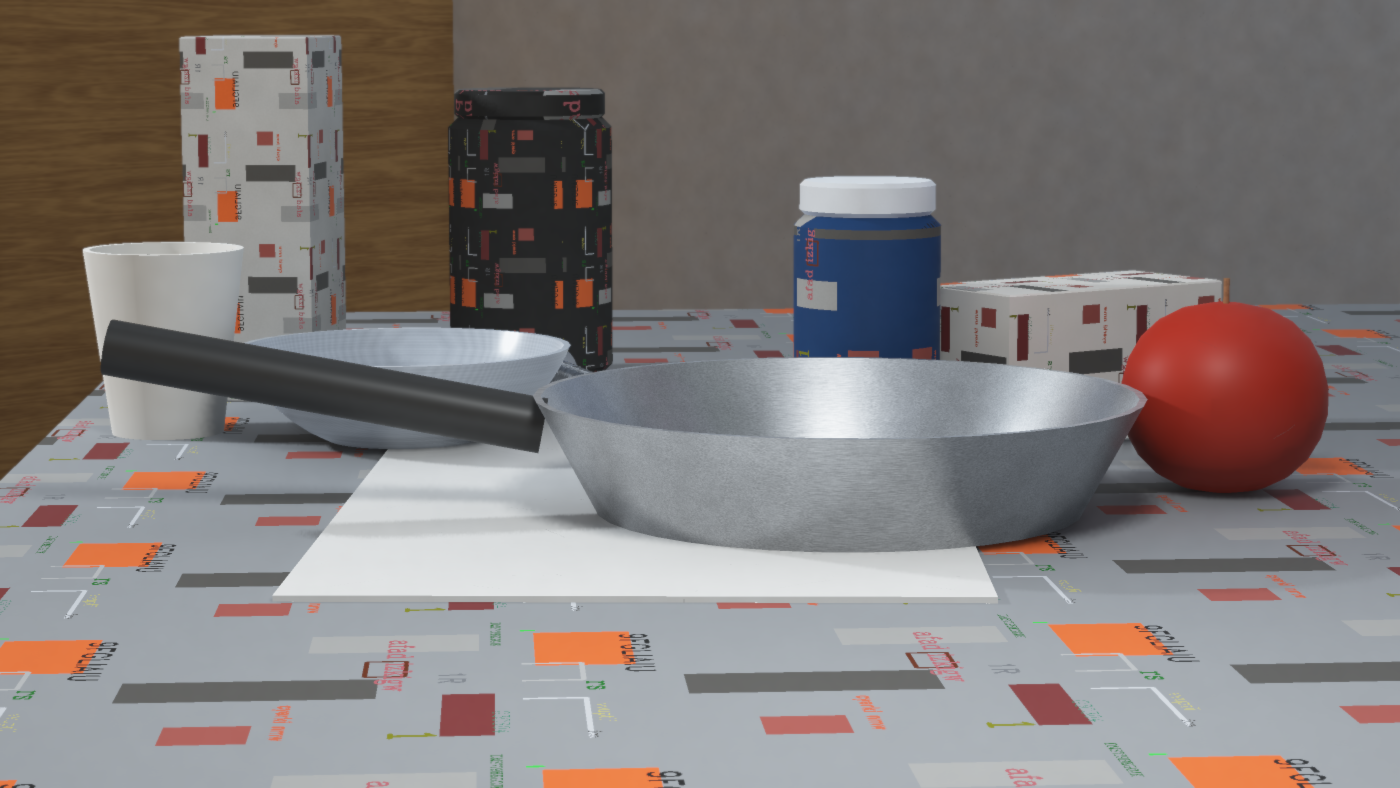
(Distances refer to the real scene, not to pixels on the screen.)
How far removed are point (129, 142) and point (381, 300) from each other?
26.10 inches

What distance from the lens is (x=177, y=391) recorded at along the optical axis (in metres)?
1.32

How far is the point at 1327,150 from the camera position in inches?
168.92

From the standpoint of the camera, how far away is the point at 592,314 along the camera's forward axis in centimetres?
151.3

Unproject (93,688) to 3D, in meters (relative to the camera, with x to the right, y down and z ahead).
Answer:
(-0.178, 0.086, 0.840)

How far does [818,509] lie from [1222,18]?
3493mm

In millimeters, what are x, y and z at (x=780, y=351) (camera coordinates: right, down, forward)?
(47, -25, 1661)

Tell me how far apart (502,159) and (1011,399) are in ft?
1.27

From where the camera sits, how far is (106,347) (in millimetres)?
1102

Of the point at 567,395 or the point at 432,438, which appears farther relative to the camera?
the point at 432,438

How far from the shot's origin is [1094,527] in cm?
109.9

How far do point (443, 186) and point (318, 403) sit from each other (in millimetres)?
4368

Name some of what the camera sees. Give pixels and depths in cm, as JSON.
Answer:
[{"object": "box", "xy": [268, 173], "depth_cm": 143.1}, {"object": "cup", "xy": [171, 304], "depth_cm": 130.6}]

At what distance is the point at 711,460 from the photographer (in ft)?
3.37

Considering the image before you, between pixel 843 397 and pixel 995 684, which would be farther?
pixel 843 397

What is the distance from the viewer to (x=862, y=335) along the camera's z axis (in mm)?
1254

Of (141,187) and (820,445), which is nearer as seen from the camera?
(820,445)

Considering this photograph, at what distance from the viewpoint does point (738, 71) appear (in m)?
5.00
